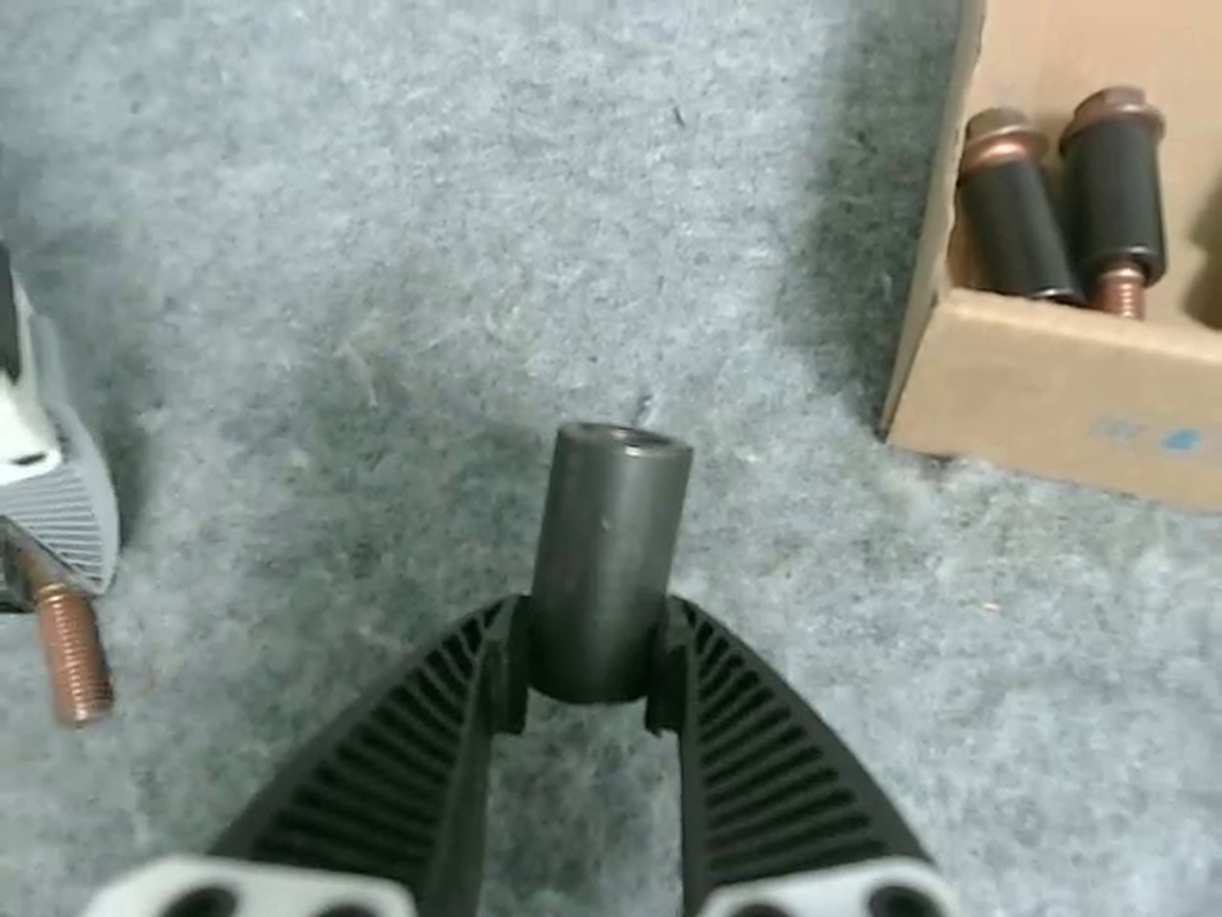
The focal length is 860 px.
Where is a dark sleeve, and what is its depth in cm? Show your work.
Location: (608, 545)
Edge pixels: (538, 553), (669, 578)
Size in the image = √((669 − 538)² + (578 − 553)²) = 133 px
True size ≈ 1.9 cm
Depth = focal length × true size / size in the image = 860 × 1.9 / 133 = 12.3 cm
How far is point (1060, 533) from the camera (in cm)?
16.3
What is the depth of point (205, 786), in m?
0.166
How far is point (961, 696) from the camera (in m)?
0.154
